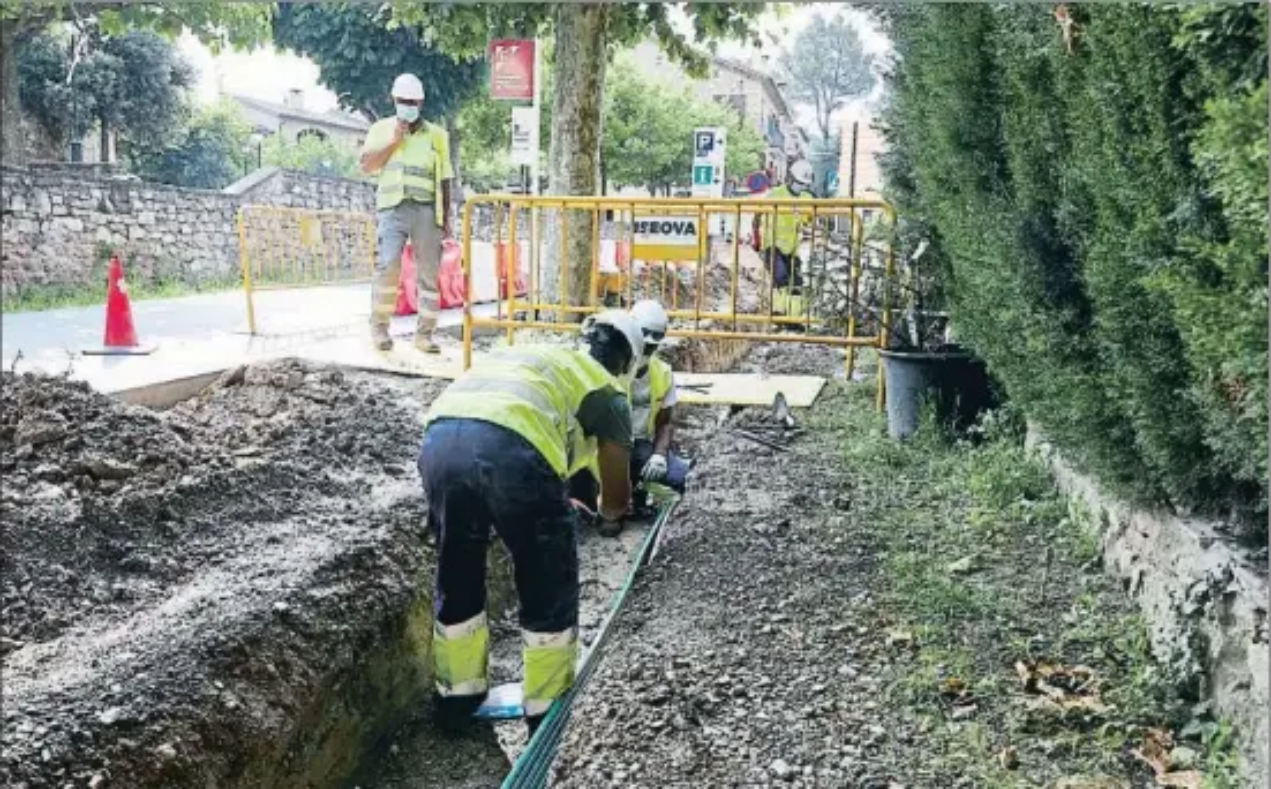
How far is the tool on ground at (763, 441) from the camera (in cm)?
608.0
